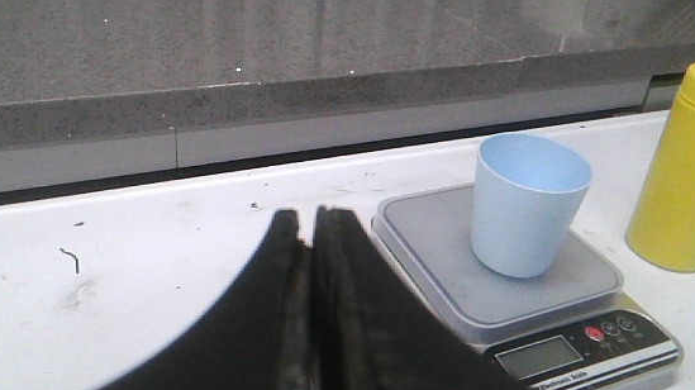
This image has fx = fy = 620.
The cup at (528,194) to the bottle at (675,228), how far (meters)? Estimated: 0.203 meters.
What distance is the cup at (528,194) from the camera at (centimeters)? Around 39.4 centimeters.
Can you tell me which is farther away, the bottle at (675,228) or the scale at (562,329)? The bottle.
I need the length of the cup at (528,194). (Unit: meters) I'd say 0.102 meters.
